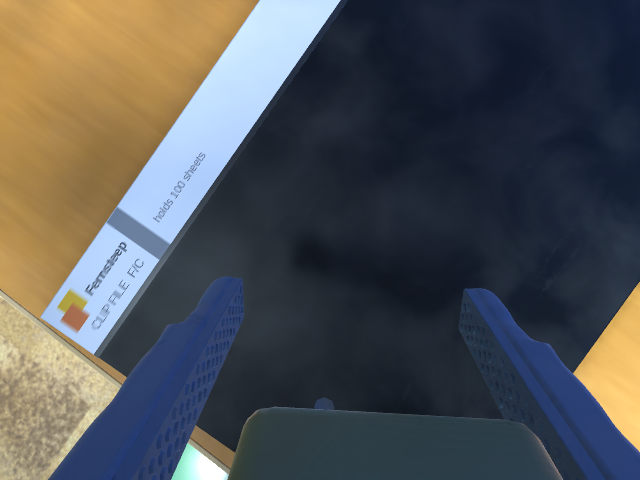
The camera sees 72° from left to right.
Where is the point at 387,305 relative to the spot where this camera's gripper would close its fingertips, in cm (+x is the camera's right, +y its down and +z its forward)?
(2.3, 1.0, 6.3)

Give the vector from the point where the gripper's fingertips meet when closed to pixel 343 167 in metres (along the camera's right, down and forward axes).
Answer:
(0.000, -0.061, 0.062)

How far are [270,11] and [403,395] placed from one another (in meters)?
0.21

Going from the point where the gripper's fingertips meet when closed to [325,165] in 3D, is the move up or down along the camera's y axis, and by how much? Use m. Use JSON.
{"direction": "up", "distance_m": 0.062}

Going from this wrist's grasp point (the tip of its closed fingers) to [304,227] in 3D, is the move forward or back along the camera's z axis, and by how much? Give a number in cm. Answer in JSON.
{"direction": "forward", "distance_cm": 6.3}

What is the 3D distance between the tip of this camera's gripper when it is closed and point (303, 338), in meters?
0.07

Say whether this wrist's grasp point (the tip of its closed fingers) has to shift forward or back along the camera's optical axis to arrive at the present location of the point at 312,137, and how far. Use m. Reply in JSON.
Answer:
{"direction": "forward", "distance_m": 0.062}

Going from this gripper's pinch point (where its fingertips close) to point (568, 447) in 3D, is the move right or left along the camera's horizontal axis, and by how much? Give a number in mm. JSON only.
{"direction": "right", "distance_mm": 38}

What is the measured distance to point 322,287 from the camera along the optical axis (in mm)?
230

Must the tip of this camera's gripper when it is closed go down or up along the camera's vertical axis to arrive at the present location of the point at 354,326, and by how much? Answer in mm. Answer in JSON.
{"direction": "down", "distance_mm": 21}

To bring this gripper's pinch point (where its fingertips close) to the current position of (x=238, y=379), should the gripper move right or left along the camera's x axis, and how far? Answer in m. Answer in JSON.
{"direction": "left", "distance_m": 0.054}

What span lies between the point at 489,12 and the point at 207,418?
0.26 m

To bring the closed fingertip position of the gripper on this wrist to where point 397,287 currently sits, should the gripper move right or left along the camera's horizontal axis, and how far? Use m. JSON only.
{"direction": "right", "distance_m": 0.028}

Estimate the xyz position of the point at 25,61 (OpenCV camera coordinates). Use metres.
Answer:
(-0.176, -0.107, 0.266)

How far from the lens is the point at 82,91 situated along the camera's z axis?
0.26 metres

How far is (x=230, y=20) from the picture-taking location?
256 millimetres

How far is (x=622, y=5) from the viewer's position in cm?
22.6

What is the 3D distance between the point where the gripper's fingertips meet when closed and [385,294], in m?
0.07

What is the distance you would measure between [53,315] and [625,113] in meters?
0.31

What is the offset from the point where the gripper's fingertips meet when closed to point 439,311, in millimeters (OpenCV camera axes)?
(50, 13, 63)
